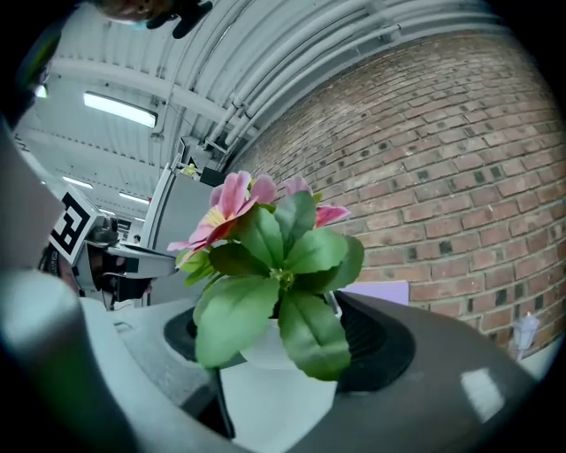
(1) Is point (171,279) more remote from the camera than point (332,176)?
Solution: No.
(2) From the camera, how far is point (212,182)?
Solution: 24.6 inches.
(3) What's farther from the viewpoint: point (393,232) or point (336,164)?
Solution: Point (336,164).
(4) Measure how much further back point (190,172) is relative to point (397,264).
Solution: 14.1 inches.
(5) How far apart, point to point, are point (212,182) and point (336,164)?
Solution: 24.3 inches.
